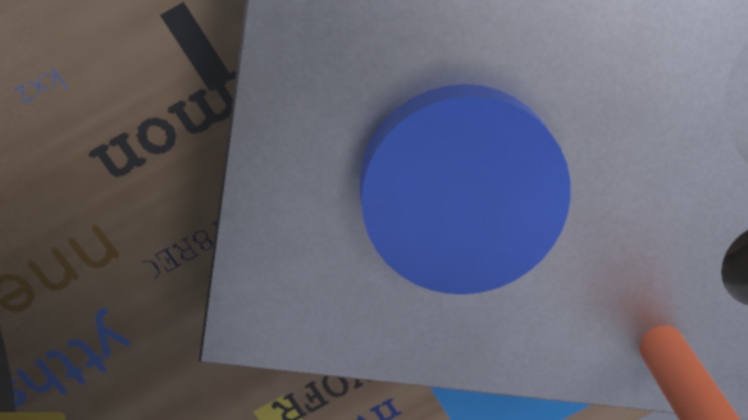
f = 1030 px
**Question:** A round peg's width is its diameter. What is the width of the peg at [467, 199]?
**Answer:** around 4 centimeters

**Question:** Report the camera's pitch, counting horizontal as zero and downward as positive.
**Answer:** around 68 deg

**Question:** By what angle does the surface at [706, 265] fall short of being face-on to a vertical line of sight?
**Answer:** around 0 deg

